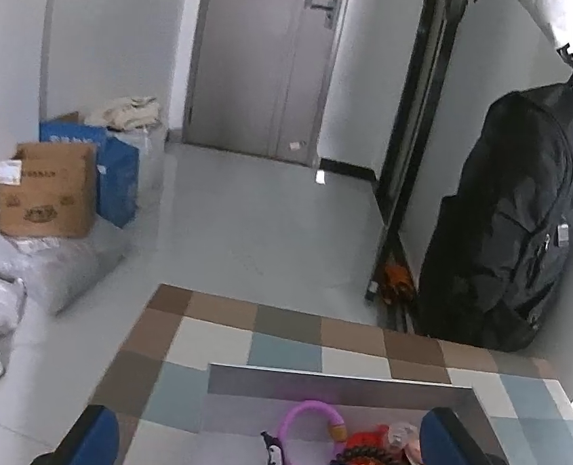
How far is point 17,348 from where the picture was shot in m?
0.770

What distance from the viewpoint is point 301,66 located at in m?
2.322

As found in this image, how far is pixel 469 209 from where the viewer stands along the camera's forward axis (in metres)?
0.603

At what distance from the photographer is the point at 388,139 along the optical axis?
95.76 inches

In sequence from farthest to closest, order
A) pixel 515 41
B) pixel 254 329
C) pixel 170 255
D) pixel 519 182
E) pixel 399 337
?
pixel 170 255 → pixel 515 41 → pixel 519 182 → pixel 399 337 → pixel 254 329

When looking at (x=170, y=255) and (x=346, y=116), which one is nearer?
(x=170, y=255)

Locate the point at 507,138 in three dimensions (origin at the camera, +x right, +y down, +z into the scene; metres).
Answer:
(0.324, -0.150, 0.549)

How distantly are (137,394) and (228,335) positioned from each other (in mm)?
103

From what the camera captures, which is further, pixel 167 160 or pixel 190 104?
pixel 190 104

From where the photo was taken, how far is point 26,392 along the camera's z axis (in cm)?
67.0

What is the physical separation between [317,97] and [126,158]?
1.413 metres

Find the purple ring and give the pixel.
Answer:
[308,436]

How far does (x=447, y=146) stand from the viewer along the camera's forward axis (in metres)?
1.225

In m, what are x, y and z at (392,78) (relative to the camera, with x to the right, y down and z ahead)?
(0.616, -0.919, 2.291)

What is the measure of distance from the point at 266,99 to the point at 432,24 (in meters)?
1.056

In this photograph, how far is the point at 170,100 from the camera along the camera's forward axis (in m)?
2.398

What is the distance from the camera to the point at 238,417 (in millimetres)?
241

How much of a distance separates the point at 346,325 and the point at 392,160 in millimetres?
1984
